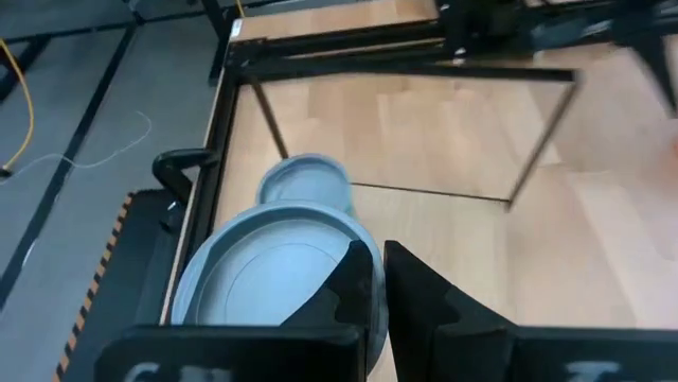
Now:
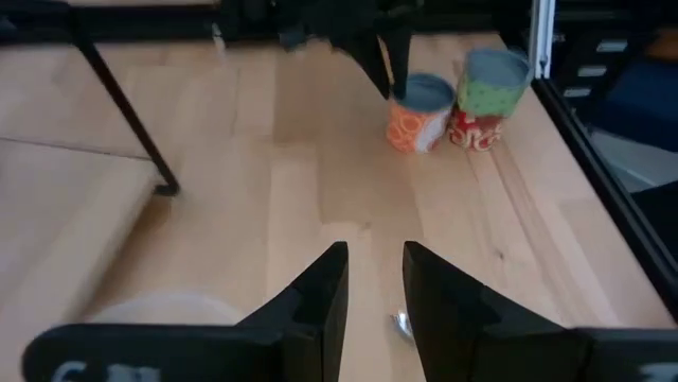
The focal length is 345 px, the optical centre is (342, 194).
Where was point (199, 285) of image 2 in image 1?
hidden
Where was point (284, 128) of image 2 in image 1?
[568, 155]
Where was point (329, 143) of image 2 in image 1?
[626, 170]
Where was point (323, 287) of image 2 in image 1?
on the gripper
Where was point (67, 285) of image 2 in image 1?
hidden
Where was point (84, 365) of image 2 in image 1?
on the gripper
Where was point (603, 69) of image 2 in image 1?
out of view
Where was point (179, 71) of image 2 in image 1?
[427, 97]
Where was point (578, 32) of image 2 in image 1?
out of view
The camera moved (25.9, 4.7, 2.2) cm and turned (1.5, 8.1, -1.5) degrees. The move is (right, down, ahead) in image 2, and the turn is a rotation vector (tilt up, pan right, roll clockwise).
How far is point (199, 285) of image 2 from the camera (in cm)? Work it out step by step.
Same point in image 1: hidden, so can't triangulate
Estimated depth: about 28.2 cm
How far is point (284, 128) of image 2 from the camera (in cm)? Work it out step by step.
Same point in image 1: (568, 155)
Lens distortion: small
Corrected for the turn = (568, 155) rotated by (-1.5, -8.1, 1.5) degrees = (504, 172)
Disparity in x = 504 - 284 = 220 px
Pixels from centre = 504 - 342 = 162 px
Depth = (focal length * move right - pixels from centre * move ahead) / disparity = (345 * 25.9 - 162 * 2.2) / 220 = (8935.5 - 356.4) / 220 = 8579.1 / 220 = 39.0 cm
